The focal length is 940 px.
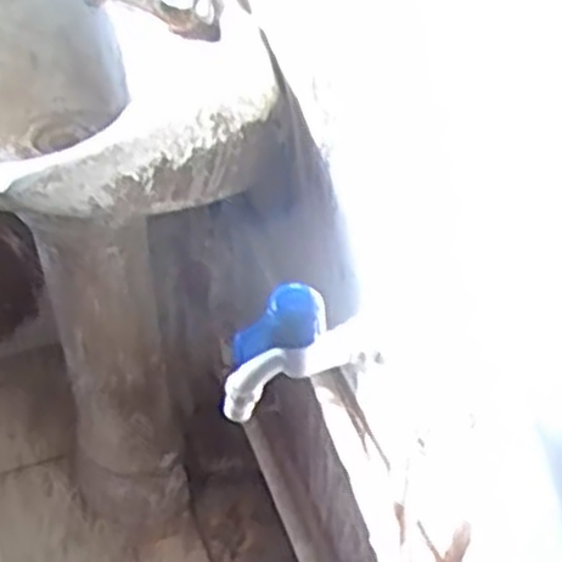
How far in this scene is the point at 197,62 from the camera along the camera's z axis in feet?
3.082

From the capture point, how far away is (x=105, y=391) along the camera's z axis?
124.4 cm

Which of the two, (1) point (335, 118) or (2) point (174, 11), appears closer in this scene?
(1) point (335, 118)

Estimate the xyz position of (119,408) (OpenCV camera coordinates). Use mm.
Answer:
(-218, 171, 1262)

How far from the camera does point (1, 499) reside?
149.3 cm

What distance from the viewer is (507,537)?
25.06 inches

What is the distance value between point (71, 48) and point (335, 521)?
655 millimetres

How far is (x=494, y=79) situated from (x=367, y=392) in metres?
0.306

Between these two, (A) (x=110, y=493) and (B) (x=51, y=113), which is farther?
(A) (x=110, y=493)

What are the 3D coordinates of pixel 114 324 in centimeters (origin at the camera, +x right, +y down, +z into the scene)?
(-21.0, 5.4, 118.6)

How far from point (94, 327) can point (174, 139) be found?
1.413 ft

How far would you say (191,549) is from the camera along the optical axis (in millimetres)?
1433

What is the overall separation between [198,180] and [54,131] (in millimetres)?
313

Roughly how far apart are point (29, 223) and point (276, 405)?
1.388 ft

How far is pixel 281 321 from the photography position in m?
0.511

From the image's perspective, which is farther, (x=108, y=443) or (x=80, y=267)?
(x=108, y=443)

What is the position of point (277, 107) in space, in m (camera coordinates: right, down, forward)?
(-0.003, -0.160, 0.883)

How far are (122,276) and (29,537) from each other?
54.8 cm

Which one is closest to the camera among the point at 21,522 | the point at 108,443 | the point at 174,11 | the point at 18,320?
the point at 174,11

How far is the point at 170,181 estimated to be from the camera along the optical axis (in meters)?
0.846

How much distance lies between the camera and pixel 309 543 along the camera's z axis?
1.166 metres

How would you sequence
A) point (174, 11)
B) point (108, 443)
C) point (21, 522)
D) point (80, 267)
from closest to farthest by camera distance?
point (174, 11), point (80, 267), point (108, 443), point (21, 522)

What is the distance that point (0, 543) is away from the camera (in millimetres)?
1440
